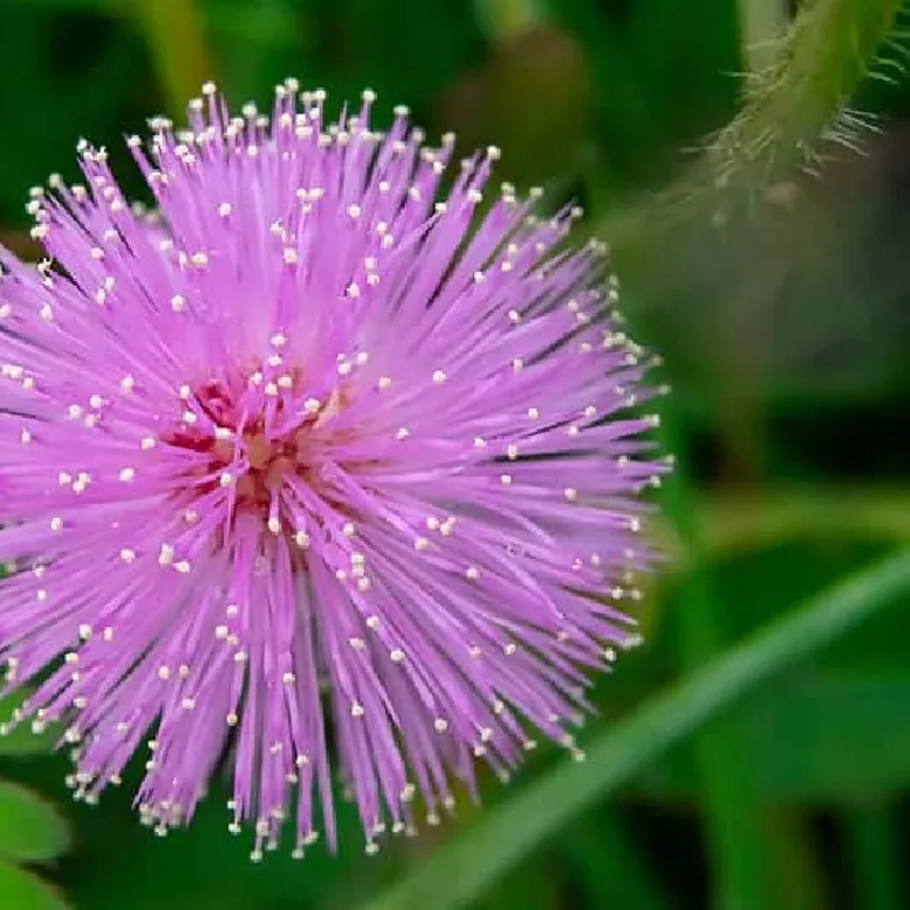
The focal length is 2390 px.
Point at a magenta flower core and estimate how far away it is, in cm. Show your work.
Position in the image: (294, 470)
Endpoints: (32, 213), (573, 738)
Span in the image = sqrt((573 - 32)^2 + (738 - 213)^2) = 754 px
Physical span: about 1.9 cm
Depth = focal length * physical span / span in the image = 2390 * 1.9 / 754 = 6.0 cm
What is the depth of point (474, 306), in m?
0.060
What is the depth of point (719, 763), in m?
0.070
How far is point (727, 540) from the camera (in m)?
0.079
